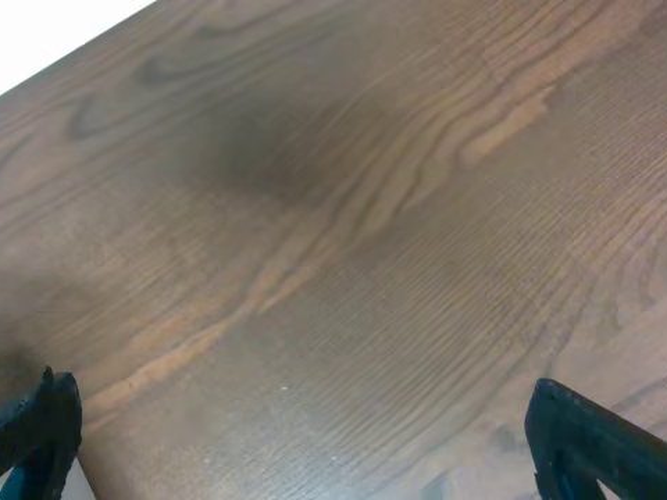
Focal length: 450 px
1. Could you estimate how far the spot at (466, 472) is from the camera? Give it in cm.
34.4 cm.
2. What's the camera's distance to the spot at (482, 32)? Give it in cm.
45.5 cm.
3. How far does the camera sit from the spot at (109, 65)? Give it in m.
0.450 m.
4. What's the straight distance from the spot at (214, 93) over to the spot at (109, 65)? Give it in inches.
4.8 in.
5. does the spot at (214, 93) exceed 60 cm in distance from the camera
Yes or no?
No.
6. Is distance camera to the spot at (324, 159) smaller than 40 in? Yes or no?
Yes.
